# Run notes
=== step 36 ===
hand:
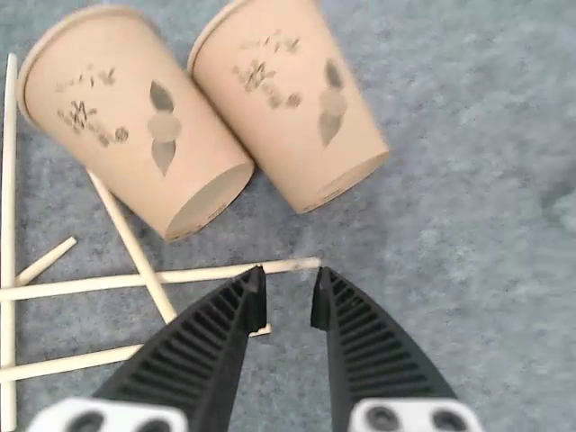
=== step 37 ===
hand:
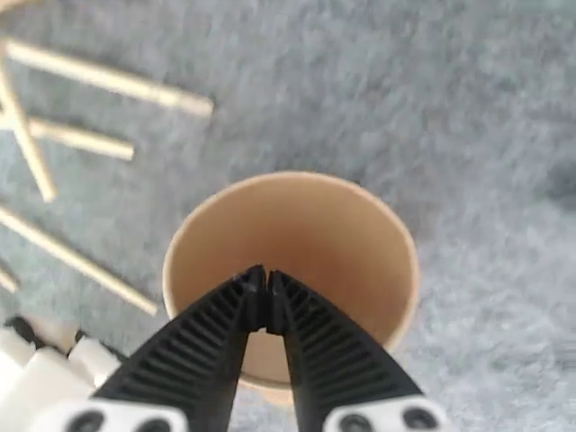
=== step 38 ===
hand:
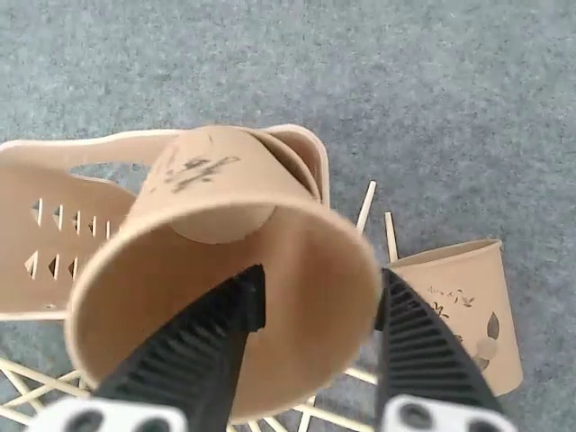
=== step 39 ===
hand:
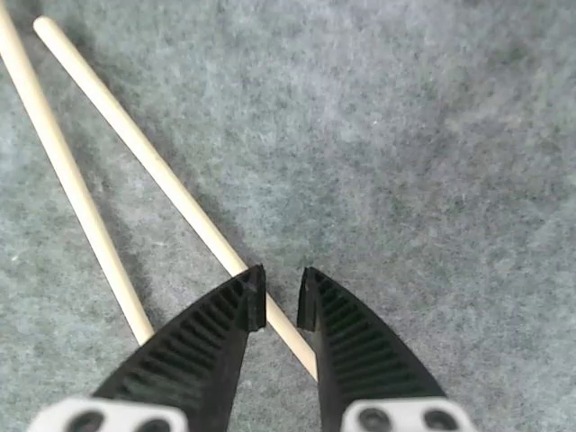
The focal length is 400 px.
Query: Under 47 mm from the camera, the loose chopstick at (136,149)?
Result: no
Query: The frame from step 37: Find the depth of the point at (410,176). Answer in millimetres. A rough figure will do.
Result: 166 mm
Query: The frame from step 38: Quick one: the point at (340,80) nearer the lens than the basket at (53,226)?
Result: no
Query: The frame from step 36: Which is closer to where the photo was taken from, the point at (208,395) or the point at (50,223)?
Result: the point at (208,395)
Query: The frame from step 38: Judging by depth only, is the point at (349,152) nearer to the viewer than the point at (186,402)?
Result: no
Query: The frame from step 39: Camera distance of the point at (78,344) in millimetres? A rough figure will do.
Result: 138 mm
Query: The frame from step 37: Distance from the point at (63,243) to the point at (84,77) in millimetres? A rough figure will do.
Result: 91 mm
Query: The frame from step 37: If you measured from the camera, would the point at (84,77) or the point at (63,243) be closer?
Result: the point at (84,77)
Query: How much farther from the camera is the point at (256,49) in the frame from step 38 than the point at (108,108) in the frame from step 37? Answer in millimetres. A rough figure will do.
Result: 193 mm
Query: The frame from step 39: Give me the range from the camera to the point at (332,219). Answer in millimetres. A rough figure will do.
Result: 130 mm
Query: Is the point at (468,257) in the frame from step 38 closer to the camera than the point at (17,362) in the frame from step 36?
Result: no
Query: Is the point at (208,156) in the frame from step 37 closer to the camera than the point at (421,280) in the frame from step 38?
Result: yes
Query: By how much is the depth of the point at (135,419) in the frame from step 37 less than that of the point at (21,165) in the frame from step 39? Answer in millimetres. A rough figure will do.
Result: 49 mm
